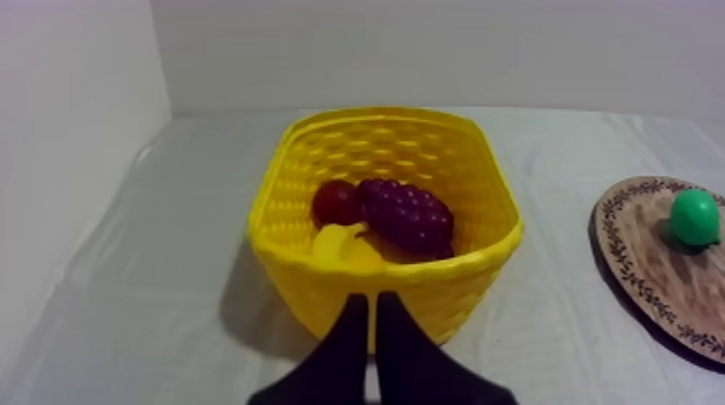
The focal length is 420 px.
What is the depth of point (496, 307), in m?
0.336
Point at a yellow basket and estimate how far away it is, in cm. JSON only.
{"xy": [312, 287], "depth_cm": 25.0}
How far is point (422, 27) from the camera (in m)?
0.599
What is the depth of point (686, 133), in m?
0.586
